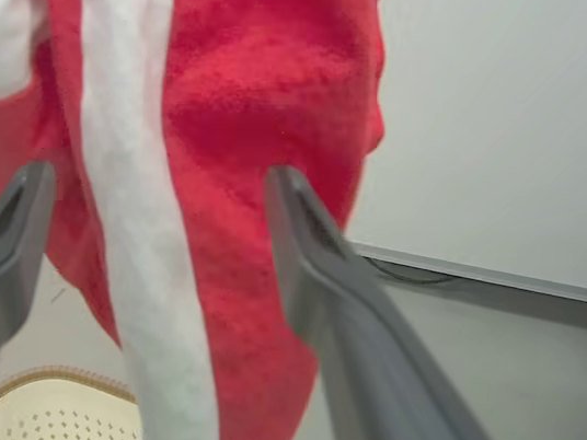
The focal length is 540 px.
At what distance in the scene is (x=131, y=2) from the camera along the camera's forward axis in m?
0.089

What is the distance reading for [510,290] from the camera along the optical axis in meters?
0.879

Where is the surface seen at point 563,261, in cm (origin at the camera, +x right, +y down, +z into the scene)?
(32.0, 4.6, 75.0)

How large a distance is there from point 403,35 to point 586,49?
176 mm

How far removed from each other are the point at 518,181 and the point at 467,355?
23.0 centimetres

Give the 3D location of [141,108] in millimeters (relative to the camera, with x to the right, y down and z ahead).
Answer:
(-28, -21, 96)

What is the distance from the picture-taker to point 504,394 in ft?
2.374

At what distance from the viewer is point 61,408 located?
486 millimetres

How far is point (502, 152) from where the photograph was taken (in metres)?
0.684

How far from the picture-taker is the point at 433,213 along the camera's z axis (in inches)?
29.55

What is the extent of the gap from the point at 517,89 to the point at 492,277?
0.859 ft

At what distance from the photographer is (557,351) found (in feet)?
2.594

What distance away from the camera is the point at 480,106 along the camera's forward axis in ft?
2.154

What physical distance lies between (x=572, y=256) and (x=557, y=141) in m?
0.158

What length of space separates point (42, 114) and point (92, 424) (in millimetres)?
460

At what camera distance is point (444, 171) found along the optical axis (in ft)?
2.338

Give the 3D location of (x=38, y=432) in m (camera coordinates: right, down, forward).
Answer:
(-0.238, 0.204, 0.491)
